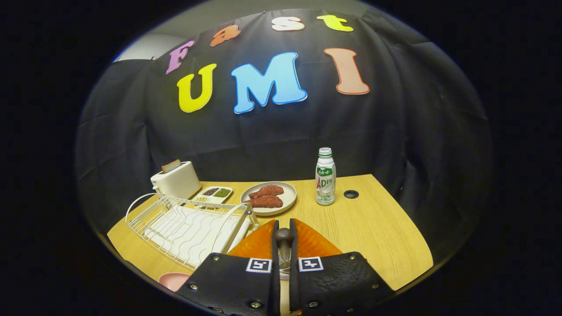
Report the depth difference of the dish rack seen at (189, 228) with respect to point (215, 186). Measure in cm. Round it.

-27 centimetres

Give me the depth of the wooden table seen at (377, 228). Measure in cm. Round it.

27 centimetres

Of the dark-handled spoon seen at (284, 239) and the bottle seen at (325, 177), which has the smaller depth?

the dark-handled spoon

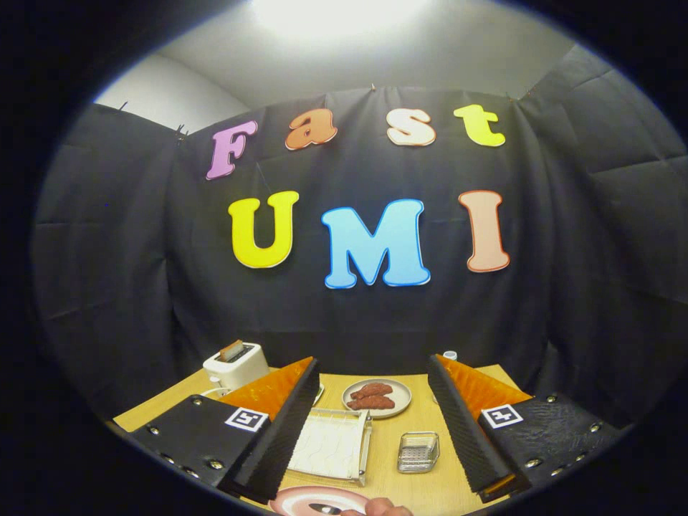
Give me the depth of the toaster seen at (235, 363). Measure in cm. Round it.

54 centimetres

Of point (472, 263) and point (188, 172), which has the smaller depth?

point (472, 263)

